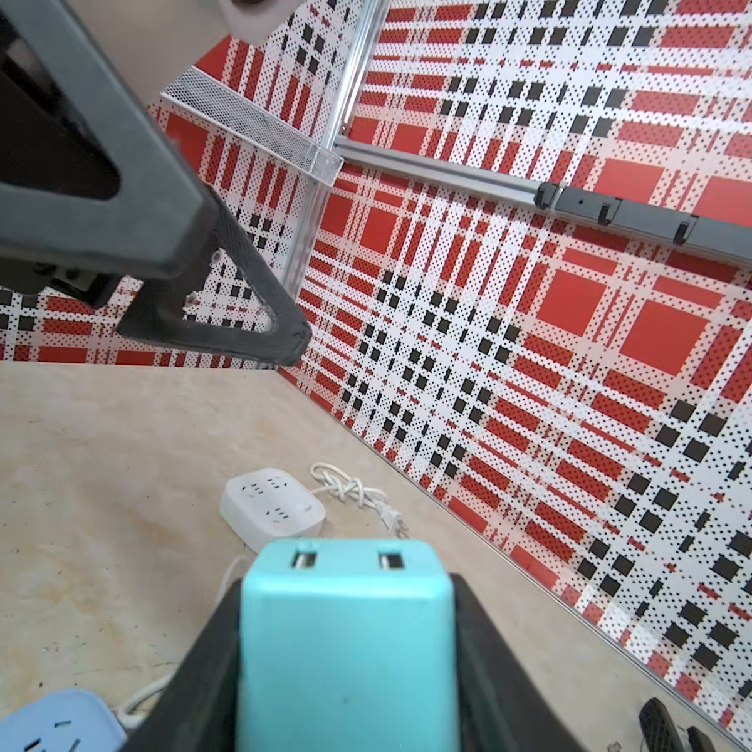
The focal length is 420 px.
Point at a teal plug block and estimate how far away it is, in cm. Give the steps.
Position in the image: (346, 606)
Opposite edges: (240, 645), (455, 645)
Size in pixels = 455 − 240 = 215 px
Real size ≈ 3.8 cm
Distance from the camera = focal length × real size / size in pixels = 420 × 3.8 / 215 = 7.4 cm
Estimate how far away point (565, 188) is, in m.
0.558
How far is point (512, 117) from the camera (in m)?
0.637
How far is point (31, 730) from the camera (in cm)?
22.2
